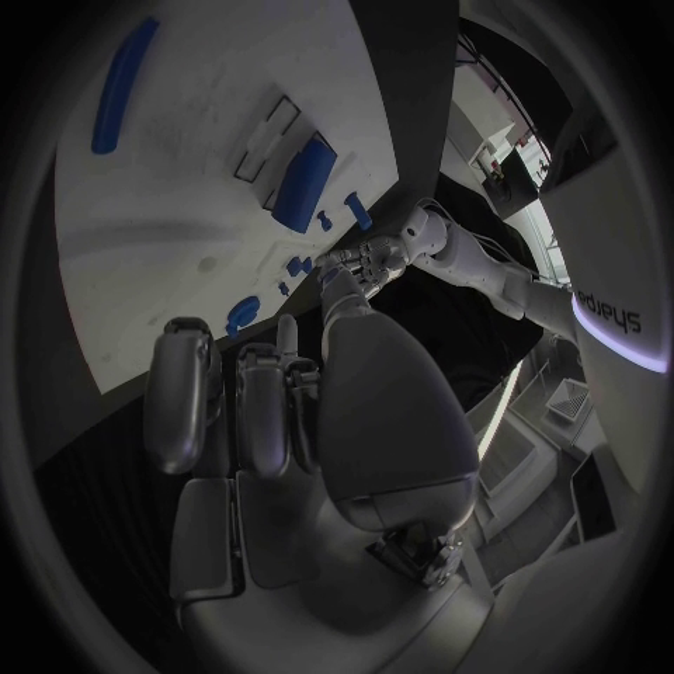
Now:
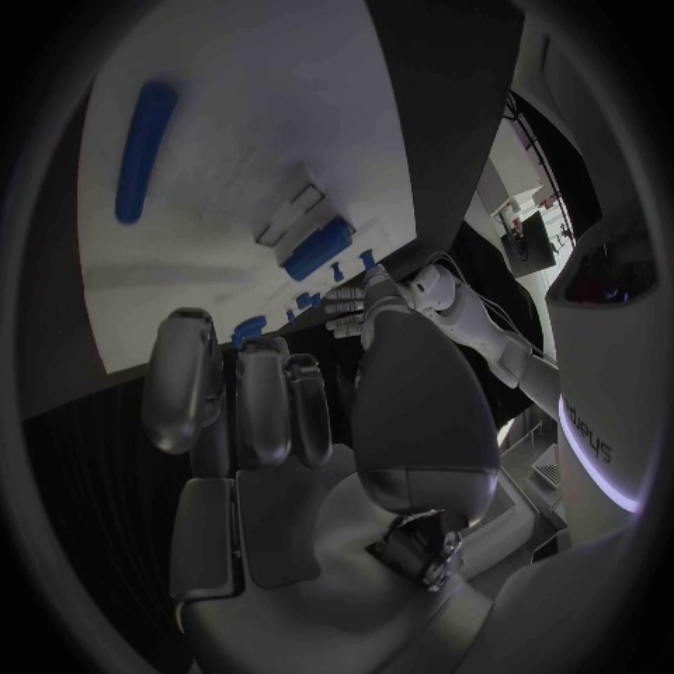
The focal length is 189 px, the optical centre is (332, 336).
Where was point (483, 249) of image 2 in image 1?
[467, 197]
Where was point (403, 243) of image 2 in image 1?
[387, 187]
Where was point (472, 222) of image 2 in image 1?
[451, 174]
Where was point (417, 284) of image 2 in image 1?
[407, 229]
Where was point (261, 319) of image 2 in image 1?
[254, 299]
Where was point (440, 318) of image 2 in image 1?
[435, 262]
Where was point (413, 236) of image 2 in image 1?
[396, 178]
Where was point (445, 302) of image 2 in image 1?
[439, 244]
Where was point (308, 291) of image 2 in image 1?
[298, 255]
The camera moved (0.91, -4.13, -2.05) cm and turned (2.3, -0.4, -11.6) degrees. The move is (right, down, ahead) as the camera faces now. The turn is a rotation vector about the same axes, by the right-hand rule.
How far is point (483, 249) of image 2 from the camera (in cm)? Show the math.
Same point in image 1: (467, 197)
Lens distortion: too large to triangulate
Depth ≈ 102.0 cm
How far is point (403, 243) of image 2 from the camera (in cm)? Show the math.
Same point in image 1: (387, 187)
Lens distortion: too large to triangulate
Depth ≈ 32.6 cm
